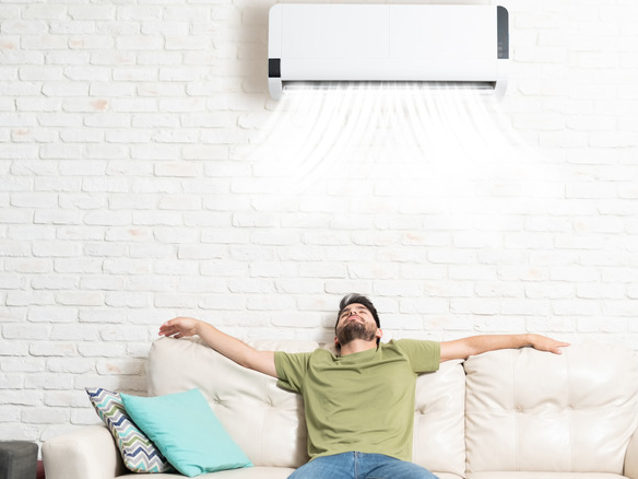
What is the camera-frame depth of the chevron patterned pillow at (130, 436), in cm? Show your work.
Edge pixels: (92, 388), (153, 473)
Actual size parallel to the image plane ~ 36.0 cm
Size in pixels = sqrt((153 - 92)**2 + (473 - 388)**2) = 105 px
Focal length ~ 700 px
Distance = focal length * actual size / size in pixels = 700 * 36.0 / 105 = 240.0 cm
